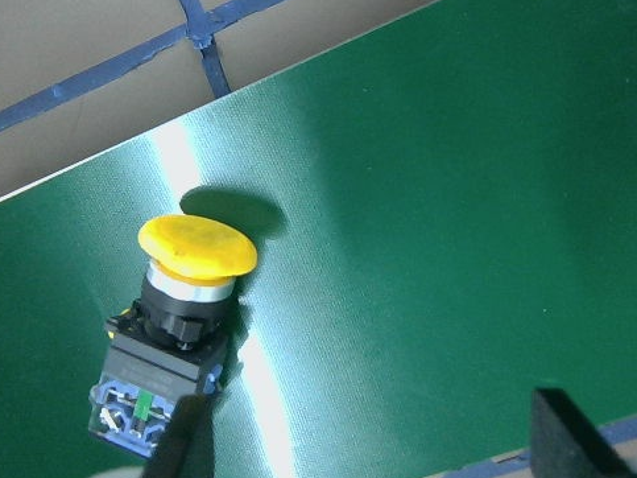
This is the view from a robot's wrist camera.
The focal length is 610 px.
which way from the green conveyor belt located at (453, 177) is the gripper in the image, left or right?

left

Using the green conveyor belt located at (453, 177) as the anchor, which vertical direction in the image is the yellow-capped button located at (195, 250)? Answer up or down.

down

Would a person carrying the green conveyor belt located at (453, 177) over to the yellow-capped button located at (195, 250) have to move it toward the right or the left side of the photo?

left

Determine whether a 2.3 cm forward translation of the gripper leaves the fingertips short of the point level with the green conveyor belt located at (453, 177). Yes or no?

yes

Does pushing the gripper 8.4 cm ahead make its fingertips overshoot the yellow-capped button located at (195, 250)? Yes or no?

yes

